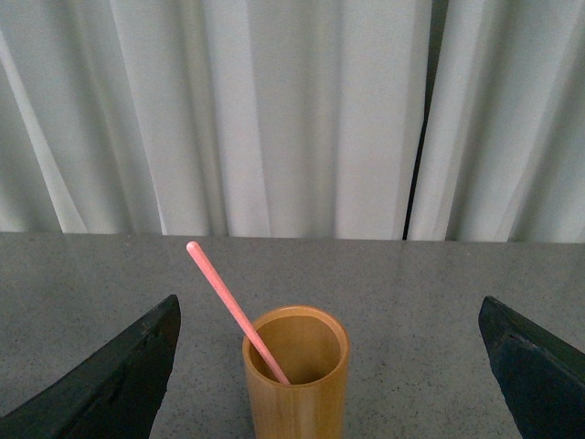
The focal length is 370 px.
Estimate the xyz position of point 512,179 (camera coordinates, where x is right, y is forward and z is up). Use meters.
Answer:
(0.350, 0.576, 0.072)

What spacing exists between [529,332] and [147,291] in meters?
0.528

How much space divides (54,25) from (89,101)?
0.111 metres

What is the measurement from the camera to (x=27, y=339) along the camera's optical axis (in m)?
0.454

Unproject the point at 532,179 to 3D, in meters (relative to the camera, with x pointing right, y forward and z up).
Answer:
(0.398, 0.600, 0.075)

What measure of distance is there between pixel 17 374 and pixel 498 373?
0.504 metres

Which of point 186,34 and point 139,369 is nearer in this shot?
point 139,369

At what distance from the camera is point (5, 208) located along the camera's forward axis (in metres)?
0.670

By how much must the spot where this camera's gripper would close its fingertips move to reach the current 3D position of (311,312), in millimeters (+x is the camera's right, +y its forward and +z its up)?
(7, 205, -51)

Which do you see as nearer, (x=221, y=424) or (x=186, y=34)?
(x=221, y=424)

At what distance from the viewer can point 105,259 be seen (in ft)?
1.974

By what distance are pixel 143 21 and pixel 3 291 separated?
440 mm

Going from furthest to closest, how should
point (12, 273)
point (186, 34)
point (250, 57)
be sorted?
point (12, 273) > point (186, 34) > point (250, 57)

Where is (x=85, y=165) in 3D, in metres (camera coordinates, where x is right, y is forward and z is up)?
(-0.348, 0.605, 0.100)

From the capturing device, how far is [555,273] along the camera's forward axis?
1.815ft

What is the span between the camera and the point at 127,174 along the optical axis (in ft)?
2.215

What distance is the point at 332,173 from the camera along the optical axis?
2.031 feet

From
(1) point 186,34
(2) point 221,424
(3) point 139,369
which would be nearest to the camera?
(3) point 139,369

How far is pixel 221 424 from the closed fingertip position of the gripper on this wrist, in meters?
0.317

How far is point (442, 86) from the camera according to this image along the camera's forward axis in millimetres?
513

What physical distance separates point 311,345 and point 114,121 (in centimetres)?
52.2

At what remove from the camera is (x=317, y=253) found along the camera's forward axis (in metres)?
0.608

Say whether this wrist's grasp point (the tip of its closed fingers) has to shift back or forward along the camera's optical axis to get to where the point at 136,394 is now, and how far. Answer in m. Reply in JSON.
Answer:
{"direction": "back", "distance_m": 0.022}

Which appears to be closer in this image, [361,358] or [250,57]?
[361,358]

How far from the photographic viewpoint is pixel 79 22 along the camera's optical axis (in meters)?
0.528

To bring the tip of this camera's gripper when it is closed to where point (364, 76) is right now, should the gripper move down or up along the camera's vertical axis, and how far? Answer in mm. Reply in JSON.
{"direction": "up", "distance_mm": 228}

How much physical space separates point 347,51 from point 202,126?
0.256 meters
